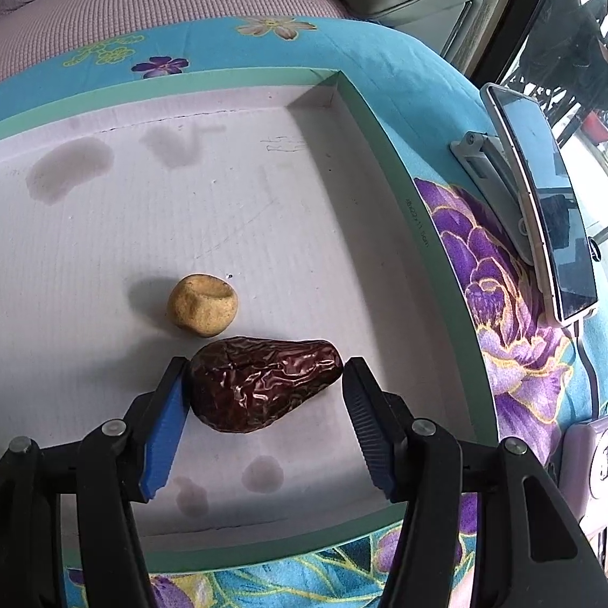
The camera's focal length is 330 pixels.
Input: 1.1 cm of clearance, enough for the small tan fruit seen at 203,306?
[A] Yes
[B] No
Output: B
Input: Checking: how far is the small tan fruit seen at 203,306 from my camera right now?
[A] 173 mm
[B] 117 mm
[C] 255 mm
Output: B
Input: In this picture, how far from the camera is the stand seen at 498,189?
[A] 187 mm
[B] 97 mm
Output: A
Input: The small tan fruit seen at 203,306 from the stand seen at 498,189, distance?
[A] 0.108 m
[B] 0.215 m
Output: B
